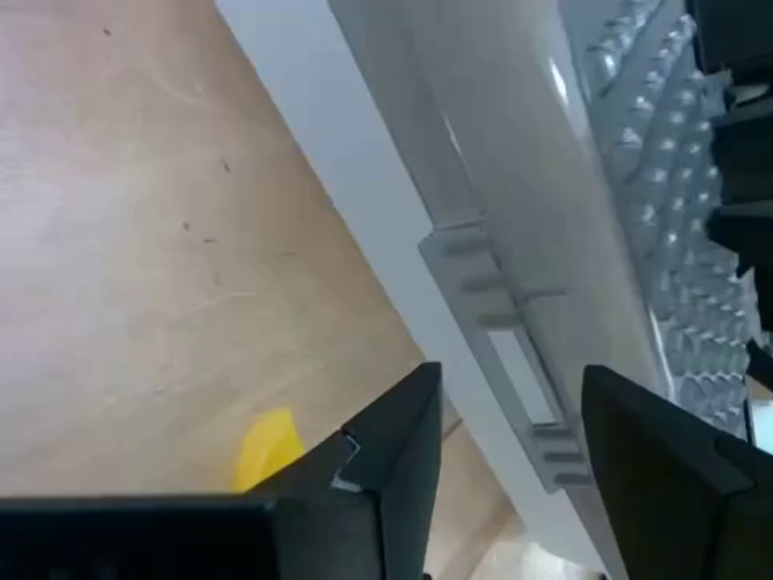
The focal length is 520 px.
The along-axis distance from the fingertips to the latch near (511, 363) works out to 2 cm.
